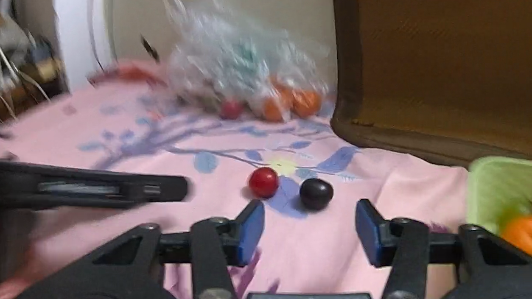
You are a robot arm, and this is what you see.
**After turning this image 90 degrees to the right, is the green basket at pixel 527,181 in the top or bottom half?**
Bottom

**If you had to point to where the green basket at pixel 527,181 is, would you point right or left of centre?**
Right

